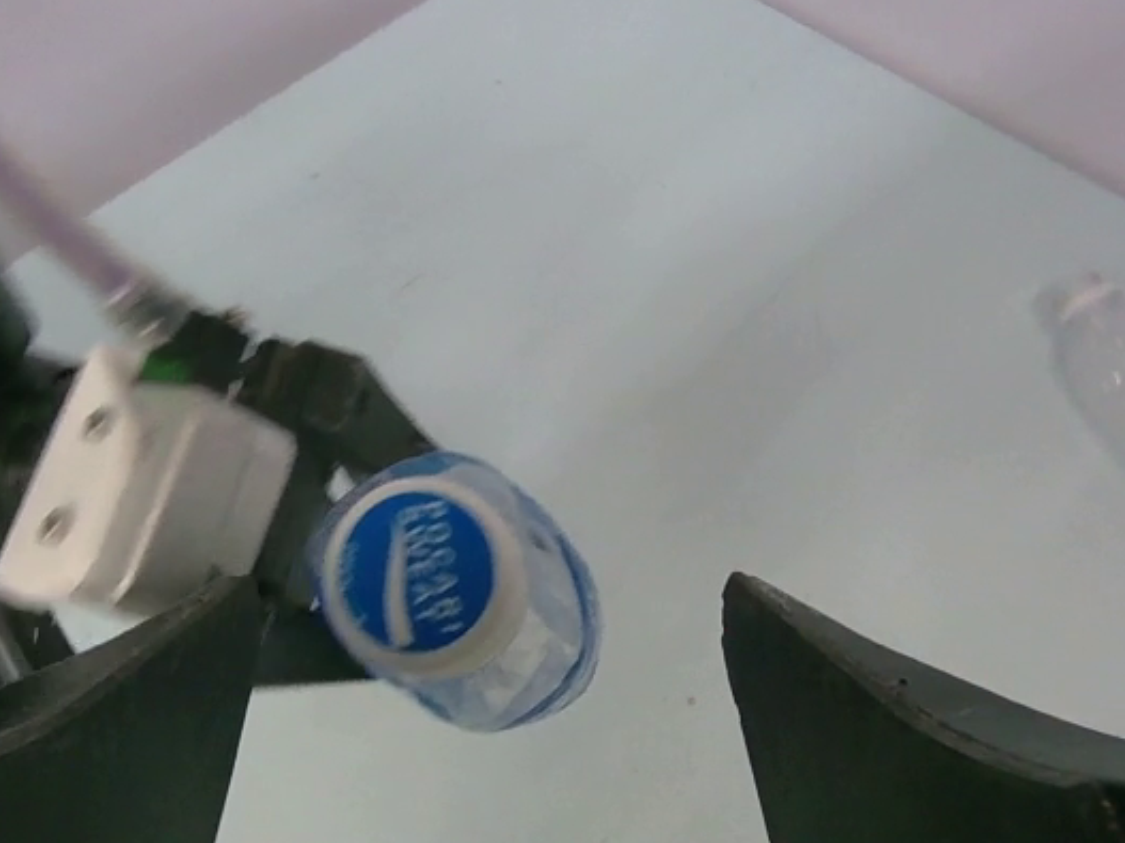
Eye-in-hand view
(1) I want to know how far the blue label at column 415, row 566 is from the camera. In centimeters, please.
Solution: That's 12.1 centimeters.
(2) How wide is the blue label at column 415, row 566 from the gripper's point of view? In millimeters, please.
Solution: It's about 24 millimeters across.
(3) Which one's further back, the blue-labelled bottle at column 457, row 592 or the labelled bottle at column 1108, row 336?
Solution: Farther: the labelled bottle
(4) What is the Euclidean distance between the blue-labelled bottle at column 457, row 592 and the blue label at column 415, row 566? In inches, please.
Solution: I get 0.3 inches.
